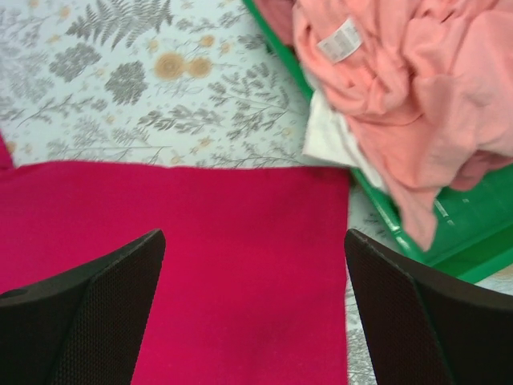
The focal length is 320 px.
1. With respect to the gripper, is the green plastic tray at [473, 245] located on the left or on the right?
right
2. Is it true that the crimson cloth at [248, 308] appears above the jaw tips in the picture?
no
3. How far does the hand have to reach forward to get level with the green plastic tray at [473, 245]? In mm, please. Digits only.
79
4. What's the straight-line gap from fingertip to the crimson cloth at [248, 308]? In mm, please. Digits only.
202
